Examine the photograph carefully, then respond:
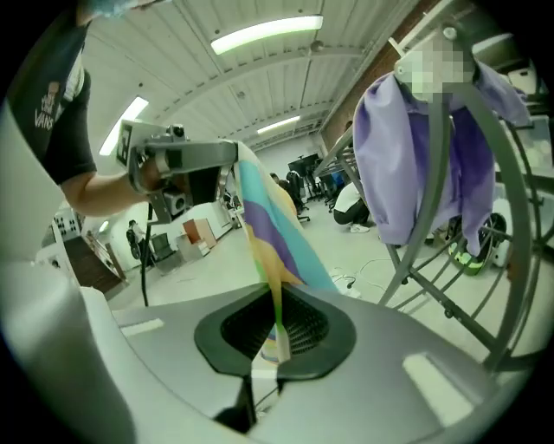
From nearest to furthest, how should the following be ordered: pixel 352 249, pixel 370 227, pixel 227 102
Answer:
pixel 352 249 → pixel 370 227 → pixel 227 102

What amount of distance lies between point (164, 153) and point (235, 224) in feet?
18.584

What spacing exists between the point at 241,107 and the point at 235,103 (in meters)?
0.198

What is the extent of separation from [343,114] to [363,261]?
3.726 m

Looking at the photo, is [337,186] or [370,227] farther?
[337,186]

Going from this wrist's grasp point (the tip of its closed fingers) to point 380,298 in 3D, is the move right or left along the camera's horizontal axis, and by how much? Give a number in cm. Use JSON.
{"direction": "right", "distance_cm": 64.0}

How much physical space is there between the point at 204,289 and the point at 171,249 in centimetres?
245.8

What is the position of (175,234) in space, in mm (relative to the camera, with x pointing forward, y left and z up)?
(3113, 2922, -432)

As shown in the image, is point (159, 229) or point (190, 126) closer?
point (190, 126)

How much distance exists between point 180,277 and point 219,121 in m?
3.533

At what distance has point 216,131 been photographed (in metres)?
2.841

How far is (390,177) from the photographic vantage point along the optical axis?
145 mm

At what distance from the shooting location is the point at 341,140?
27.5 cm

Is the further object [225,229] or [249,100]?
[225,229]

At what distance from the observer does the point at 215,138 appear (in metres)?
3.150

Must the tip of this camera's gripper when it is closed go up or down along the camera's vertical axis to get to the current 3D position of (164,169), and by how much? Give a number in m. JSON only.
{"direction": "up", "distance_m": 0.109}

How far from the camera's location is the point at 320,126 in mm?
4045

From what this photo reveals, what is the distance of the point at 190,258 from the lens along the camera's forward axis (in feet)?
9.911

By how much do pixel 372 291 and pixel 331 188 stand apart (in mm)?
2181

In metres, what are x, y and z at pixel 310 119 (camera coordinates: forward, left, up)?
(3.599, -1.019, 3.254)

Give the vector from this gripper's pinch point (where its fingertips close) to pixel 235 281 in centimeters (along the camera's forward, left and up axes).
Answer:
(137.7, 52.5, -71.4)

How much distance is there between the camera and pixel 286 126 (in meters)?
3.747

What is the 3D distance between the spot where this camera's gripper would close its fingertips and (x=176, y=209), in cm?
15.9

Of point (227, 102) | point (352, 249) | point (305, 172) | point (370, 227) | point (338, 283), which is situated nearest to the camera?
point (338, 283)

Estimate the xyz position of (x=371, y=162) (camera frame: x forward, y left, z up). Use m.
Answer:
(0.168, -0.143, 0.087)

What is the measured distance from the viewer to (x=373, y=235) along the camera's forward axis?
129.0 centimetres

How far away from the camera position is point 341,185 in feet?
8.333
